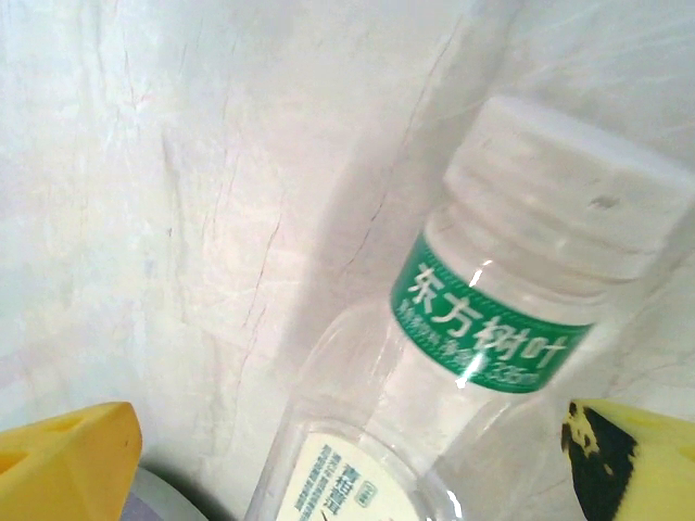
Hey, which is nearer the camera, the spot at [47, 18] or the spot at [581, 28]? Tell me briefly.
The spot at [581, 28] is closer.
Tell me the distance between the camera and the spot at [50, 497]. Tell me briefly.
It's about 6.7 cm away.
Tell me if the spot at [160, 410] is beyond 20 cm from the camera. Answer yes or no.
Yes.
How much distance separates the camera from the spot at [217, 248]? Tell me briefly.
Roughly 19.0 cm.
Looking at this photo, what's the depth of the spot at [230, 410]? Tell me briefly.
It's roughly 22.7 cm from the lens.
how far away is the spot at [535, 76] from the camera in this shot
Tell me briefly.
Its depth is about 10.2 cm.
